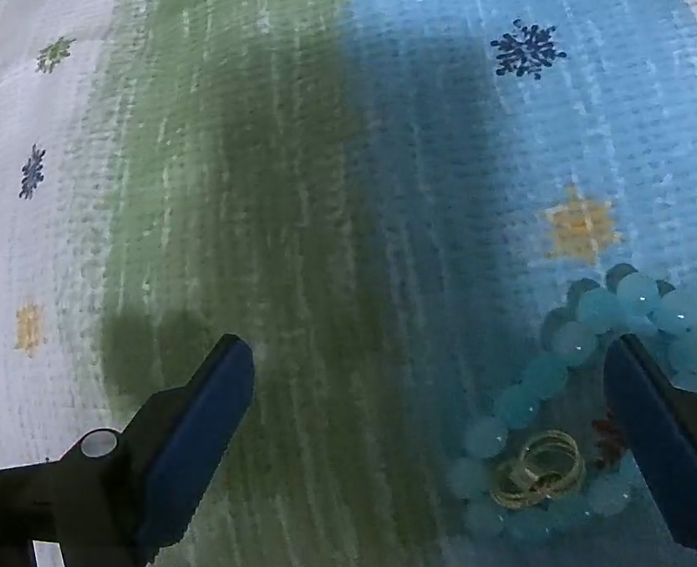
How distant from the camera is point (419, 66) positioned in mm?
146

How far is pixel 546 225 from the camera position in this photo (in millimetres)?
129

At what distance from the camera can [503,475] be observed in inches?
4.68

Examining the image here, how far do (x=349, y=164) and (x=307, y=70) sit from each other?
0.124 ft

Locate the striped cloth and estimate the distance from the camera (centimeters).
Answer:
(269, 9), 16.4 centimeters

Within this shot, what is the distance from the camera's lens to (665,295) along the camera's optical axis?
4.61 inches

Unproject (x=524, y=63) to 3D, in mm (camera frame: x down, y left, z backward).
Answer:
(-66, -52, -138)

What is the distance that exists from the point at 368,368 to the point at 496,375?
33 mm

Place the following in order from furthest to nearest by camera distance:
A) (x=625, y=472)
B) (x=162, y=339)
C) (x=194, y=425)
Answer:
1. (x=162, y=339)
2. (x=625, y=472)
3. (x=194, y=425)

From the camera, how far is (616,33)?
0.427 feet

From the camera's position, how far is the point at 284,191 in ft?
0.49

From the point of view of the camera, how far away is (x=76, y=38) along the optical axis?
188 millimetres

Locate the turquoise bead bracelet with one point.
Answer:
[593,327]

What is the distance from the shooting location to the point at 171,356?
0.476ft

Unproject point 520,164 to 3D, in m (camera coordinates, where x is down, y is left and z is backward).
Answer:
(-0.033, -0.047, -0.134)

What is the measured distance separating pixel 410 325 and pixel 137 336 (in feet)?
0.27

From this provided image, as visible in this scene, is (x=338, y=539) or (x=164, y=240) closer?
(x=338, y=539)

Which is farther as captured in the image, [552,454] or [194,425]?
[552,454]

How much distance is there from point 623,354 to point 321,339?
0.08m
